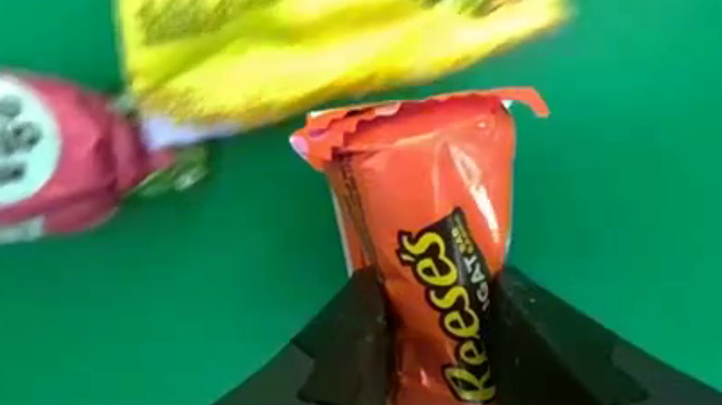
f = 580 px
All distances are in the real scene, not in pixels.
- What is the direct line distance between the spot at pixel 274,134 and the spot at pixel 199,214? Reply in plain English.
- Just about 2.3 centimetres.
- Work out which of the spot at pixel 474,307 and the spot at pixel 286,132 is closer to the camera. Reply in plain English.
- That would be the spot at pixel 474,307.
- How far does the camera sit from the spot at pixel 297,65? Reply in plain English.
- It's roughly 10.2 centimetres from the lens.
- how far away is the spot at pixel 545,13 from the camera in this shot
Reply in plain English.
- About 10.3 centimetres from the camera.
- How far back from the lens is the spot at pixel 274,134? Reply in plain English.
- Around 11.4 centimetres.
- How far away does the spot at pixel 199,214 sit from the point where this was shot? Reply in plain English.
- The depth is 11.8 centimetres.
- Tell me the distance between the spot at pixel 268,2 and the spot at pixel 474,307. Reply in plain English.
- Estimated: 6.0 centimetres.
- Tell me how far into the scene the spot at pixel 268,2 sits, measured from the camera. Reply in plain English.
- Its depth is about 9.7 centimetres.
